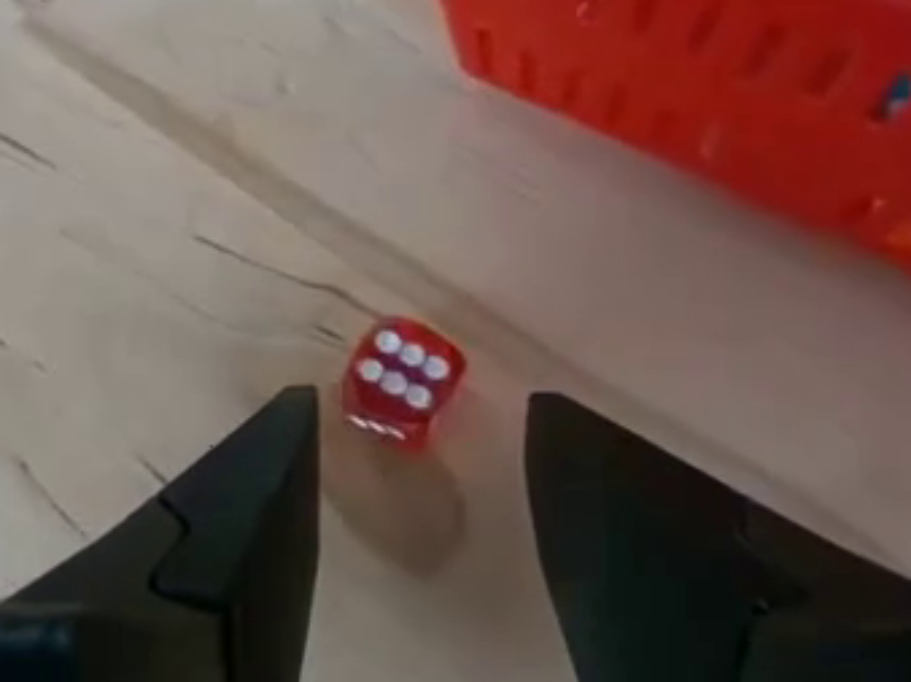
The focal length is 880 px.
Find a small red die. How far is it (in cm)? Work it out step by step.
Pixel: (405, 365)
Edges: (373, 432), (426, 326)
Span in the image = sqrt((426 - 373)^2 + (432 - 326)^2) = 119 px
True span: about 1.6 cm
Distance from the camera = focal length * true span / span in the image = 880 * 1.6 / 119 = 11.8 cm
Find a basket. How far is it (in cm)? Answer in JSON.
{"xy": [764, 55], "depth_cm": 9.9}
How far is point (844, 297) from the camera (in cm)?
12.8
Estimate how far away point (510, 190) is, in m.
0.139
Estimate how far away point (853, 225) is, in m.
0.124
